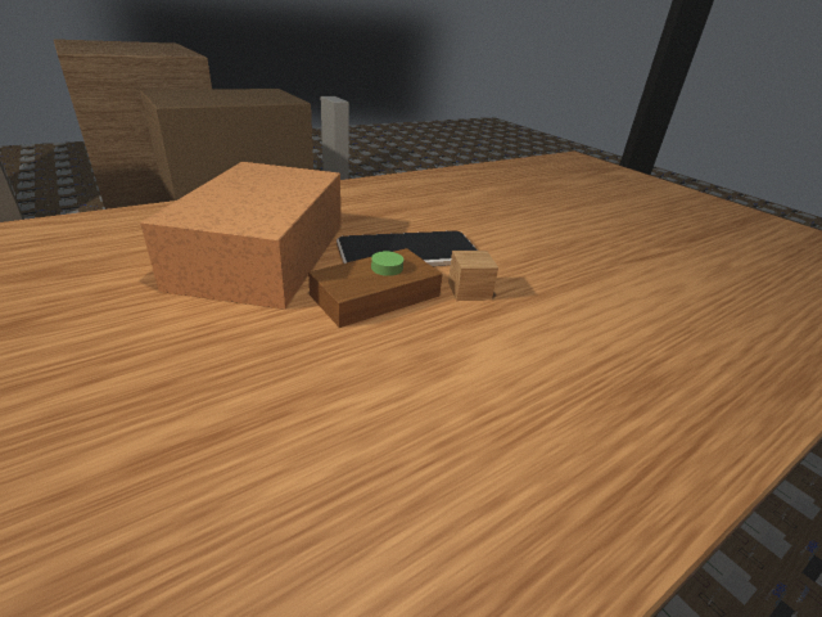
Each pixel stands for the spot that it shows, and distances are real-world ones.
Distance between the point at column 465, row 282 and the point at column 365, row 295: 9.8 cm
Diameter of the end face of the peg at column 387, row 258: 2.9 cm
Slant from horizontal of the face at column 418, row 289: 90 degrees
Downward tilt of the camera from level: 33 degrees
